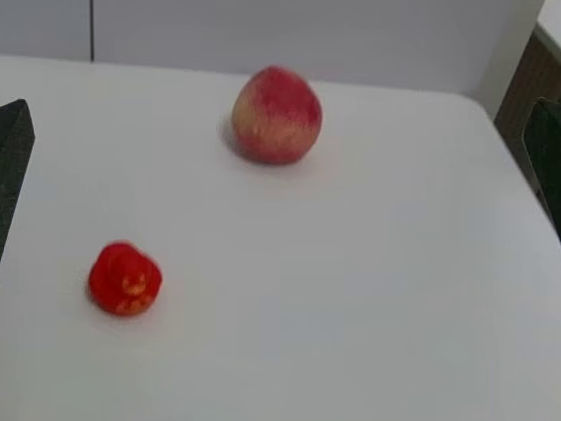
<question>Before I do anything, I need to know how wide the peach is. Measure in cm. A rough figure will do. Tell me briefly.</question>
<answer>Roughly 7 cm.</answer>
